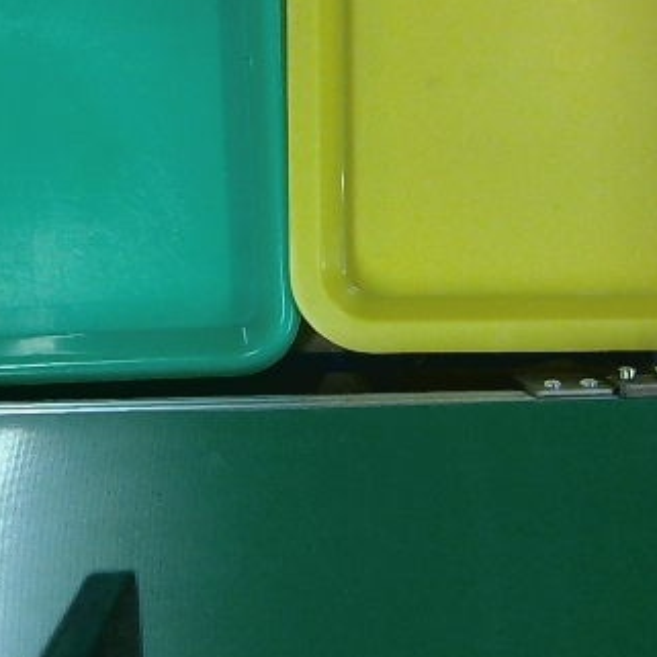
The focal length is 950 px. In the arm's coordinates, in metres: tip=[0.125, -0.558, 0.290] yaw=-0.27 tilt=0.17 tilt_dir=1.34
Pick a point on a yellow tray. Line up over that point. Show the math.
Yellow tray: pixel (586, 113)
Spot straight below the gripper: (389, 421)
Offset right in the picture ≈ 0.098 m
Offset up in the picture ≈ 0.135 m
Picture right, in the arm's axes = (cos(yaw), sin(yaw)) = (cos(-0.27), sin(-0.27)) = (0.964, -0.267)
Picture up, in the arm's axes = (-sin(yaw), cos(yaw)) = (0.267, 0.964)
Move = offset right × picture right + offset up × picture up = 0.098 × (0.964, -0.267) + 0.135 × (0.267, 0.964) = (0.131, 0.104) m
Goal = tip + move = (0.125, -0.558) + (0.131, 0.104) = (0.256, -0.454) m
Distance to move = √(0.131² + 0.104²) = 0.167 m
Lined up before moving (within 0.02 m)? 0.167 ≥ 0.02, so no
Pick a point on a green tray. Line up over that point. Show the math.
Green tray: pixel (9, 21)
Spot straight below the gripper: (389, 421)
Offset right in the picture ≈ -0.174 m
Offset up in the picture ≈ 0.184 m
Picture right, in the arm's axes = (cos(yaw), sin(yaw)) = (cos(-0.27), sin(-0.27)) = (0.964, -0.267)
Picture up, in the arm's axes = (-sin(yaw), cos(yaw)) = (0.267, 0.964)
Move = offset right × picture right + offset up × picture up = -0.174 × (0.964, -0.267) + 0.184 × (0.267, 0.964) = (-0.119, 0.224) m
Goal = tip + move = (0.125, -0.558) + (-0.119, 0.224) = (0.006, -0.334) m
Distance to move = √((-0.119)² + 0.224²) = 0.254 m
Lined up before moving (within 0.02 m)? 0.254 ≥ 0.02, so no
